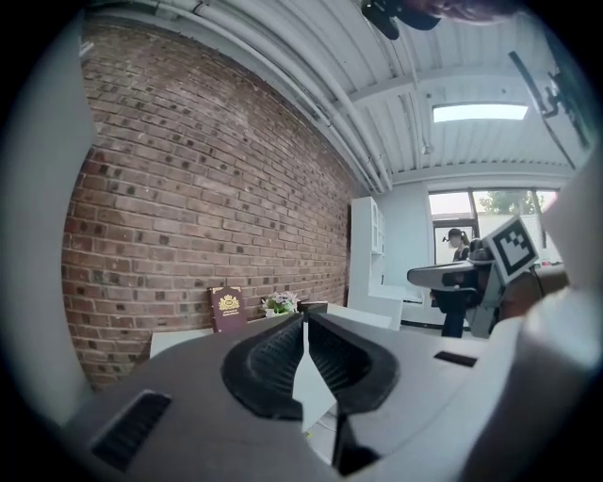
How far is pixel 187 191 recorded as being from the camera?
514 millimetres

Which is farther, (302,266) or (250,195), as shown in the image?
(302,266)

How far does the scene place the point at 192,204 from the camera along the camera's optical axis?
1.761ft

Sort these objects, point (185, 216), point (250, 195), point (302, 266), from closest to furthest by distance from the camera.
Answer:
point (185, 216)
point (250, 195)
point (302, 266)

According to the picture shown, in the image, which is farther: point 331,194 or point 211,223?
point 331,194

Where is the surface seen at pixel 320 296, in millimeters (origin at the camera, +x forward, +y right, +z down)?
(1261, 163, 514)

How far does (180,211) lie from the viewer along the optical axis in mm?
497

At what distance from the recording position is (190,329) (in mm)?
488

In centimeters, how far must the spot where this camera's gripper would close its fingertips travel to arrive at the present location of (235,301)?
64.2

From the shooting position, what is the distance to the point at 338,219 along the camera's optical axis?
157.3 cm

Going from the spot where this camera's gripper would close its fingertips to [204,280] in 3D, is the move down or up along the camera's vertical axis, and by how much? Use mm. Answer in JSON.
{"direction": "down", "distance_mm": 130}

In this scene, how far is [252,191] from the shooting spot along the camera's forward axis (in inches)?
30.45

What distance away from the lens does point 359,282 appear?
1519mm

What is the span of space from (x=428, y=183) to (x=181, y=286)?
11.550 feet

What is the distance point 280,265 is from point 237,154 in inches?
28.74

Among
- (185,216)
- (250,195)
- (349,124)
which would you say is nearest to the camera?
(185,216)

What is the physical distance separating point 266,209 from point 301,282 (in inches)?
23.68

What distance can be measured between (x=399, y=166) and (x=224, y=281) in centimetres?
318.3

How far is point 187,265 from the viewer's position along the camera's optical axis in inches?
20.29

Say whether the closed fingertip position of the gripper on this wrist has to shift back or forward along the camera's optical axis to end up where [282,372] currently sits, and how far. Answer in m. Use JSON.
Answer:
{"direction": "back", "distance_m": 0.039}

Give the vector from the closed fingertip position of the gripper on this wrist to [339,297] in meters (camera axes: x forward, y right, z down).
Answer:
(1.429, 0.409, 0.594)

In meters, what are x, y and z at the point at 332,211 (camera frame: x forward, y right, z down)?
(1.459, 0.303, -0.311)

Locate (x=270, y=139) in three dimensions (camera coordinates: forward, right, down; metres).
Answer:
(0.871, -0.230, -0.719)

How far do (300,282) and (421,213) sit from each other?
2552mm

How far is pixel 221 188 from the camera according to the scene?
0.64 meters

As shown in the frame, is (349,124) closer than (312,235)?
No

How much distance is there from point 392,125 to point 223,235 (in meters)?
2.34
